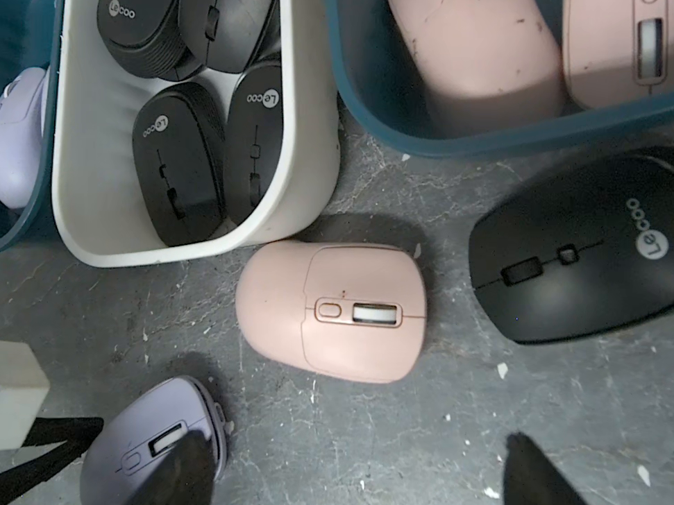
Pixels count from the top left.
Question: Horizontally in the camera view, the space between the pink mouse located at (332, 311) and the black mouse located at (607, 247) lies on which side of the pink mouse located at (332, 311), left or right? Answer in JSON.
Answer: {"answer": "right"}

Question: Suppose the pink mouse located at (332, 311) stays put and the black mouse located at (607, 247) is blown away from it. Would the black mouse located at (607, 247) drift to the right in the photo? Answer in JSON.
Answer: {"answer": "yes"}

